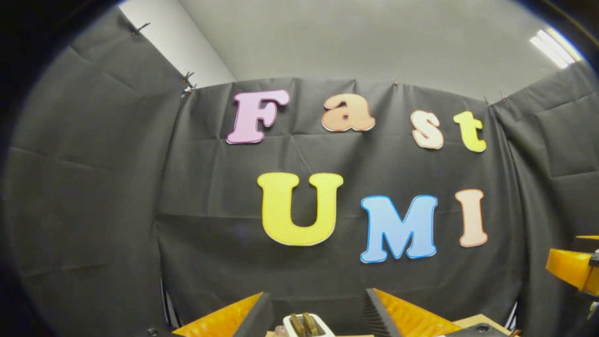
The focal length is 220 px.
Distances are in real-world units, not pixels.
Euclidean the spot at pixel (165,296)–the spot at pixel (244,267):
55.8 cm.
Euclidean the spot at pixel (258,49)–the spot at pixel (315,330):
307.4 cm.
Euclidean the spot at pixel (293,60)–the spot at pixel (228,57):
91.2 cm.
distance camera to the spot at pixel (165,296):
75.8 cm.
